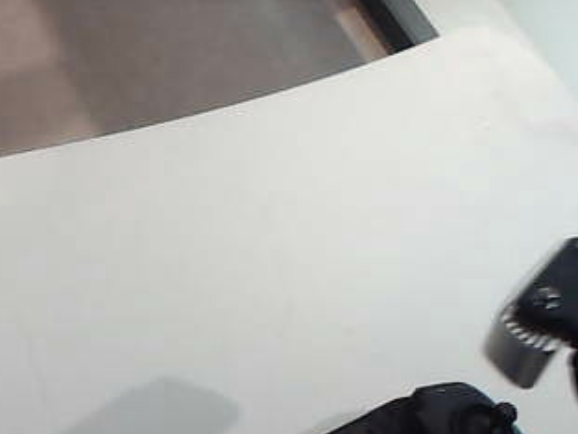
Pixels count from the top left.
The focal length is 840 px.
Judge whether pixel (423,229) lies more than 40cm away from the camera.
Options: No | Yes
Yes
Pixel (246,316) is how far from the camera?
Options: 40.9cm | 81.4cm | 20.6cm
40.9cm
Which is closer to the camera if you compare pixel (377,298) and pixel (519,331)?
Options: pixel (377,298) | pixel (519,331)
pixel (519,331)
Distance from pixel (351,287) to pixel (246,316)?
Options: 3.7cm | 6.6cm
6.6cm
From where this photo was taken, how far away is pixel (351,287)?
Options: 26.8cm | 44.5cm | 16.1cm
44.5cm
what is distance of pixel (573,423) to the camera
Options: 44.4cm | 24.0cm | 82.1cm | 13.0cm
44.4cm
